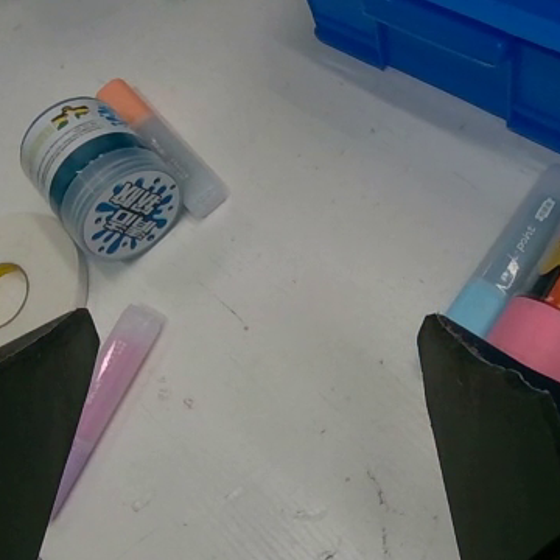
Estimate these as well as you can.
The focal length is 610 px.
The arm nudges the pink highlighter near (131, 341) directly toward the white tape roll near (13, 276). In which image direction does the pink highlighter near (131, 341) move, left or right?
Answer: left
If the pink highlighter near (131, 341) started tipping sideways toward the white tape roll near (13, 276), which side of the pink highlighter near (131, 341), right or left as the camera sees it, would need a brace?
Answer: left
